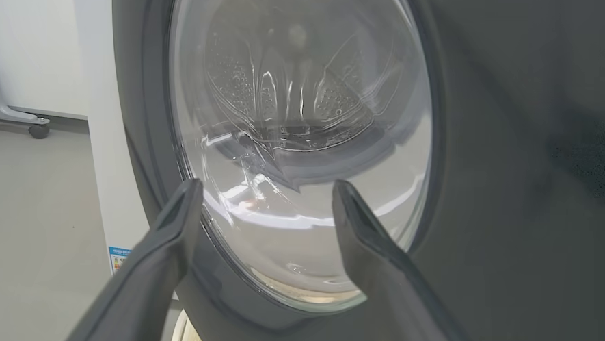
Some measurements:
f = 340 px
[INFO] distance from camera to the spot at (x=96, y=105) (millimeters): 401
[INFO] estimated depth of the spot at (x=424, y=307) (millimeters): 69
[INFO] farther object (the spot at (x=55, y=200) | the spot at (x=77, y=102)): spot at (x=77, y=102)
